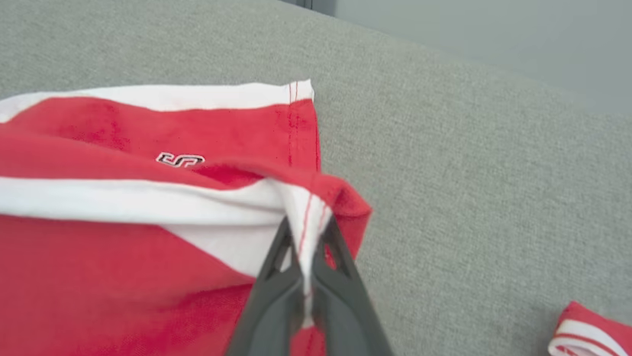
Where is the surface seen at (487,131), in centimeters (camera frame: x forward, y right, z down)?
(27.8, 12.2, -3.3)

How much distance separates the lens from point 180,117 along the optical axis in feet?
0.82

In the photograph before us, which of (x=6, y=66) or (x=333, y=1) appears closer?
(x=6, y=66)

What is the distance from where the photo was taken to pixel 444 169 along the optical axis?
255 millimetres

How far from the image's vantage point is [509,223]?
9.46 inches

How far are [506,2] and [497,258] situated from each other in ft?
1.53

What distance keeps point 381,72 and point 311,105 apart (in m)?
0.07

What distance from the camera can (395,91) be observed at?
289mm

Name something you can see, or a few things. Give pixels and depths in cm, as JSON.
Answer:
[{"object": "garment", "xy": [34, 268], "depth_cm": 14.7}]

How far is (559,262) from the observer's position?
0.23 m

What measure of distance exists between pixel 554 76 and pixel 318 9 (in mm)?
397

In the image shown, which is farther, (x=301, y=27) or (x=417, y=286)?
(x=301, y=27)

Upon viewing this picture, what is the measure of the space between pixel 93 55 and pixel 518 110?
0.33m

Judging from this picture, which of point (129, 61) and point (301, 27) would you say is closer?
point (129, 61)

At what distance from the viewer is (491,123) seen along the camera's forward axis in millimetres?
283

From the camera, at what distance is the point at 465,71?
31.2 centimetres

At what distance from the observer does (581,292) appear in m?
0.22

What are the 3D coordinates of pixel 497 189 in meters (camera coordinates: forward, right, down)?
(0.252, 0.118, 0.008)
